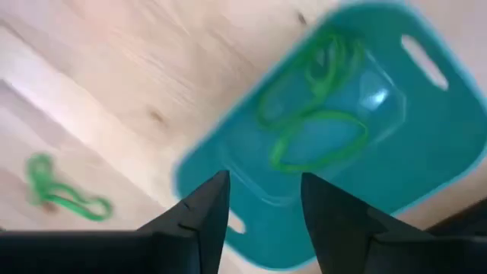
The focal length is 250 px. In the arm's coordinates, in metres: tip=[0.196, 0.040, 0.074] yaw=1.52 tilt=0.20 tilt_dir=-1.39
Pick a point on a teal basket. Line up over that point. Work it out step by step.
Teal basket: at (401, 133)
Spot straight below the gripper: (279, 121)
Gap right in the picture ~ 0.081 m
Gap up in the picture ~ 0.000 m
Picture right, in the arm's axes = (cos(yaw), sin(yaw)) = (cos(1.52), sin(1.52)) = (0.051, 0.999)
Picture up, in the arm's axes = (-sin(yaw), cos(yaw)) = (-0.999, 0.051)
Move = gap right * picture right + gap up * picture up = 0.081 * (0.051, 0.999) + 0.000 * (-0.999, 0.051) = (0.004, 0.081) m
Target = tip + move = (0.196, 0.040) + (0.004, 0.081) = (0.200, 0.121) m
Distance to move = sqrt(0.004**2 + 0.081**2) = 0.081 m
Already lined up (within 0.02 m)? 0.081 >= 0.02, so no
